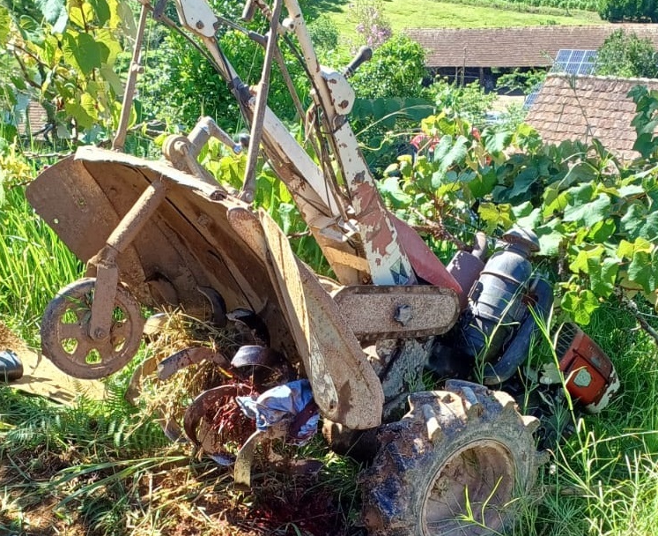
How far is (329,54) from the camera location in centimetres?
1506

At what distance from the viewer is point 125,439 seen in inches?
141

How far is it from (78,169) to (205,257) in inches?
24.0

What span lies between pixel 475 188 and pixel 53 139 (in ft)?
9.27

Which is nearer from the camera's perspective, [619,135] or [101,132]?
[101,132]

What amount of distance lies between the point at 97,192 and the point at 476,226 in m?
2.17

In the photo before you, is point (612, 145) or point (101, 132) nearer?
point (101, 132)

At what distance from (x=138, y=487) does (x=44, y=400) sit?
2.59 feet

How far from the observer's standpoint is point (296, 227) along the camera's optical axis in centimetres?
460

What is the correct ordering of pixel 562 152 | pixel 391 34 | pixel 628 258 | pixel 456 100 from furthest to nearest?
pixel 391 34
pixel 456 100
pixel 562 152
pixel 628 258

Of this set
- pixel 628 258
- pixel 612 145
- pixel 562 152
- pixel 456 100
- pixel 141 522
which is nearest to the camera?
pixel 141 522

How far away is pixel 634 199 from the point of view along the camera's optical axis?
439cm

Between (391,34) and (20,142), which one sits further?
(391,34)

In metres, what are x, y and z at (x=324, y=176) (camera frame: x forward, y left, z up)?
(3.28, 0.02, 0.34)

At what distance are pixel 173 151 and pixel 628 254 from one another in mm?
2179

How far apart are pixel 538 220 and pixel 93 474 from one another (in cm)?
243

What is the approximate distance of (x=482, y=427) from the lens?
3.14m

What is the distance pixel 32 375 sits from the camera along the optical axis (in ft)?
13.9

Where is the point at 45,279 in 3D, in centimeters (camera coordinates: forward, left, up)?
(474, 155, -6)

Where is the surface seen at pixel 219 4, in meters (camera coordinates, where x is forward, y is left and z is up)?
(11.20, 1.41, 3.39)

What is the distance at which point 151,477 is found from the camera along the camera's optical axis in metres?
3.48

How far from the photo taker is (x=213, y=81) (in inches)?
382

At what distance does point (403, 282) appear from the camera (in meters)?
3.43
